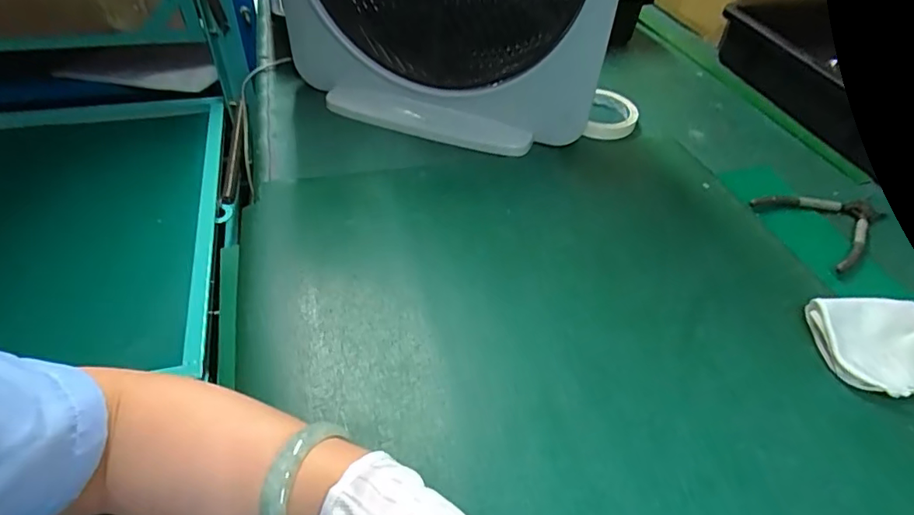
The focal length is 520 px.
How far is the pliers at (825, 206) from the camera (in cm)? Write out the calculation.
Opposite edges: (751, 199), (848, 272)
Actual size across the line of sight ≈ 12.6 cm
Apparent size = √((848 − 751)² + (272 − 199)²) = 121 px
Distance = focal length × actual size / apparent size = 520 × 12.6 / 121 = 54.1 cm
